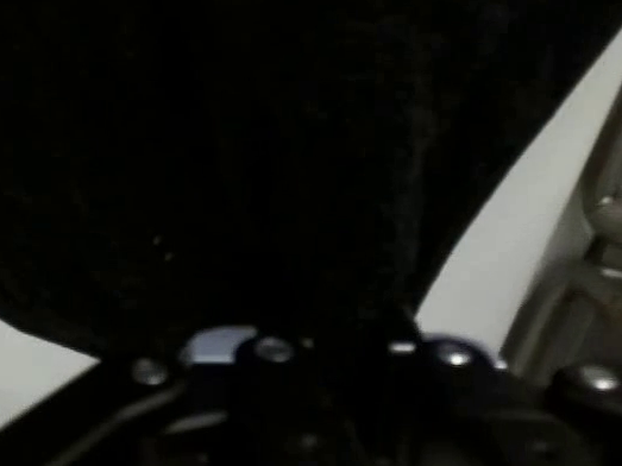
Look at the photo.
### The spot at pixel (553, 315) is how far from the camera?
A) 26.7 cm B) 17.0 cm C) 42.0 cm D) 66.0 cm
A)

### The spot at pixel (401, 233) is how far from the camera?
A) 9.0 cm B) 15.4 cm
B)

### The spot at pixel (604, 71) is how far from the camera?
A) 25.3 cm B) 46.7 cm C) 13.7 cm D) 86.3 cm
A)

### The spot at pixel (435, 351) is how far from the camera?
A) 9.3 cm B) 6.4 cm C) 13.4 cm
C)

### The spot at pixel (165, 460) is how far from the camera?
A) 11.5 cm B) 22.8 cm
A)

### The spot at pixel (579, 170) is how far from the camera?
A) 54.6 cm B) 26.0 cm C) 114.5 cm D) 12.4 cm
B)

